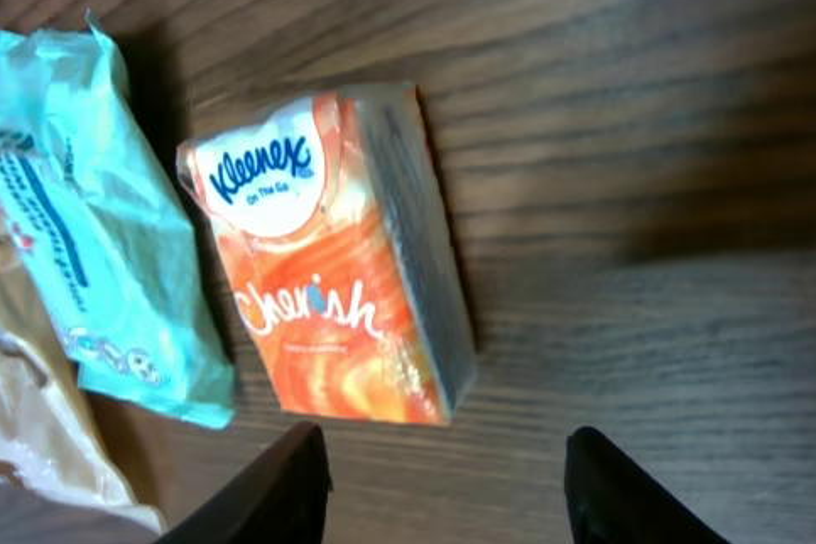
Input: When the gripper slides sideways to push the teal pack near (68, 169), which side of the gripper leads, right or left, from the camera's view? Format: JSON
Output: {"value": "left"}
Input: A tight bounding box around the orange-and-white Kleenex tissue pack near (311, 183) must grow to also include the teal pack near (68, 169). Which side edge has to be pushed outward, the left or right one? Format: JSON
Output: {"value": "left"}
